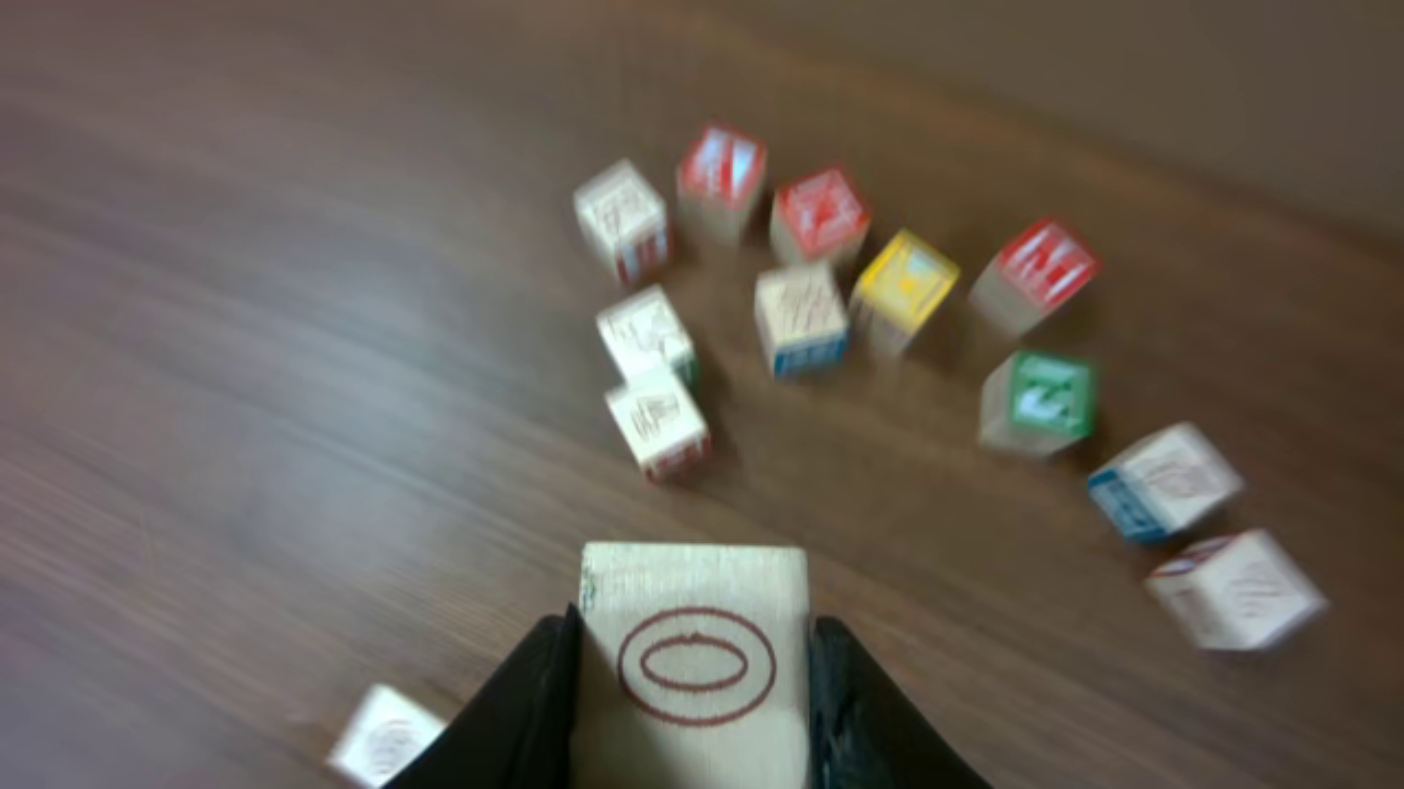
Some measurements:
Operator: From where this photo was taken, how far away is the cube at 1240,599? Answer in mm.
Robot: That's 242 mm.
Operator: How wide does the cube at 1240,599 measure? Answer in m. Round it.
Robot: Roughly 0.04 m.
